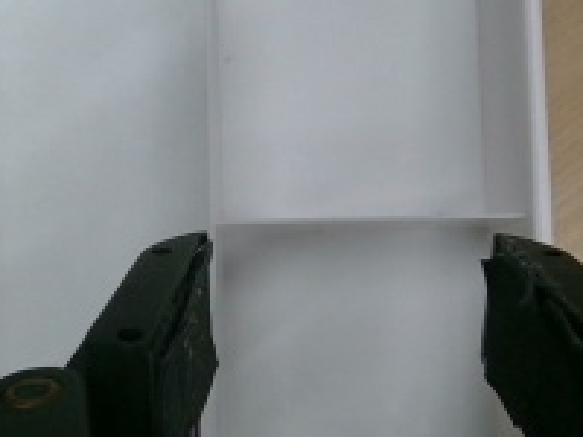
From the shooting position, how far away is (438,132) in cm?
17.7

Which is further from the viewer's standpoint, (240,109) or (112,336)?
(240,109)

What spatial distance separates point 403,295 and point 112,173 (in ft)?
0.285

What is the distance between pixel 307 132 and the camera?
0.577ft

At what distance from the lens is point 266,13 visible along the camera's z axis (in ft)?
0.582

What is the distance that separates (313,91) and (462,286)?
68 mm

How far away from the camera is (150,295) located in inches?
3.36

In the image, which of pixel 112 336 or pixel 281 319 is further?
pixel 281 319

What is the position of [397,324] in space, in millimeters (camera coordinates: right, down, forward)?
(30, 30, 174)

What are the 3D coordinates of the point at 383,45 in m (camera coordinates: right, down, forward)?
(0.026, -0.048, 0.178)

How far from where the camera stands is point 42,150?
6.80 inches

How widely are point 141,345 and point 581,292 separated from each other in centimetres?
5.8

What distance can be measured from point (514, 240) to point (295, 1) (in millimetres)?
102

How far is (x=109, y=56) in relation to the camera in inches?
6.88

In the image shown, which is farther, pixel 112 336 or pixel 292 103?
pixel 292 103

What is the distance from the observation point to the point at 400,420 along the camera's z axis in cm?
17.1

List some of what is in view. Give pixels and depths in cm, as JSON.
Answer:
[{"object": "tray", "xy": [74, 123], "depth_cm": 17.3}]

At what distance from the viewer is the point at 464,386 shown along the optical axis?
173 millimetres
